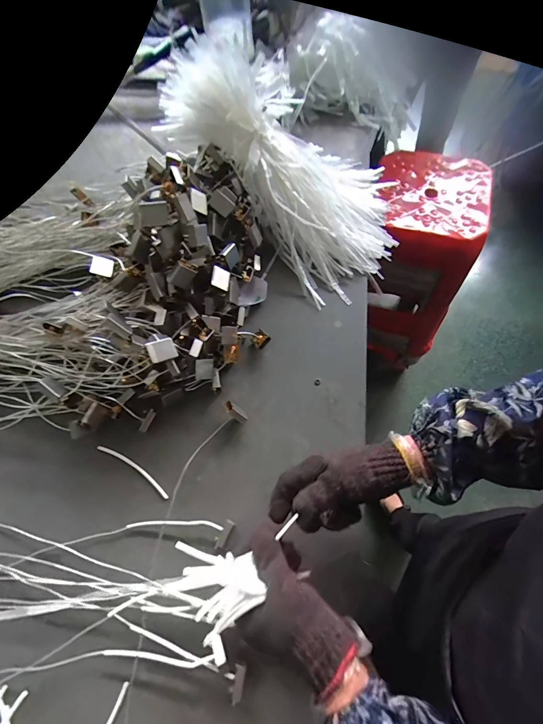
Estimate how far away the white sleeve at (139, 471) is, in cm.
47.2
